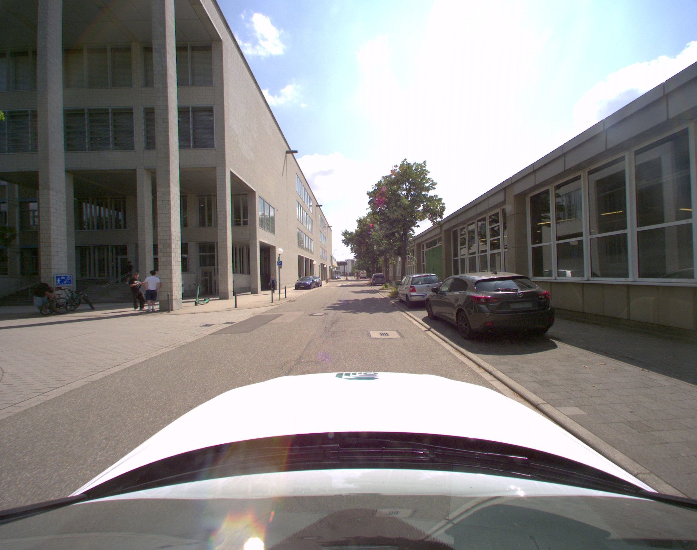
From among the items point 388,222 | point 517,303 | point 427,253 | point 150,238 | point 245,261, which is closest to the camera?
point 517,303

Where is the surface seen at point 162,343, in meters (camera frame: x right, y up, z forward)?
(-4.78, -1.74, 6.52)

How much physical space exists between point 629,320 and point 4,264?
3553 cm

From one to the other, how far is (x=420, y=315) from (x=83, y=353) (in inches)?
354

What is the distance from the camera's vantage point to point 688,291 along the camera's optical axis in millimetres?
5019

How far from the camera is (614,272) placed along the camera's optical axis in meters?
6.61

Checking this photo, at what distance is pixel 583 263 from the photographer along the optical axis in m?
7.30

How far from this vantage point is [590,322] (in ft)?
22.3

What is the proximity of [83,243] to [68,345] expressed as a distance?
24.0 m

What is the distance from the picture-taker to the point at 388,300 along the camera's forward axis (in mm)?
15260

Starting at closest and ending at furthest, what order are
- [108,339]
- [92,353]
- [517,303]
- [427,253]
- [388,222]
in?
[517,303] < [92,353] < [108,339] < [388,222] < [427,253]

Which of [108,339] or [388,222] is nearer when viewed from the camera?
[108,339]

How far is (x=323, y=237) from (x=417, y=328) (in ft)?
229

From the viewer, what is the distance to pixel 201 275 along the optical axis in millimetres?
23520

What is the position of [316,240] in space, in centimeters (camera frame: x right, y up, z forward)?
(-852, 746, 5963)

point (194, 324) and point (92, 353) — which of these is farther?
point (194, 324)

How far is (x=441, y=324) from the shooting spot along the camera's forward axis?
7563 millimetres

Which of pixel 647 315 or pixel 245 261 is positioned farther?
pixel 245 261

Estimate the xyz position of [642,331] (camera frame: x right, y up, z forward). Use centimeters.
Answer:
(619, -123, 558)

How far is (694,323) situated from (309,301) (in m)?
14.5

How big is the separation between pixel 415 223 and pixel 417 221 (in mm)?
287

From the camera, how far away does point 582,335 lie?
5.51 meters

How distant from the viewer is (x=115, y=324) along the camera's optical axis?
366 inches
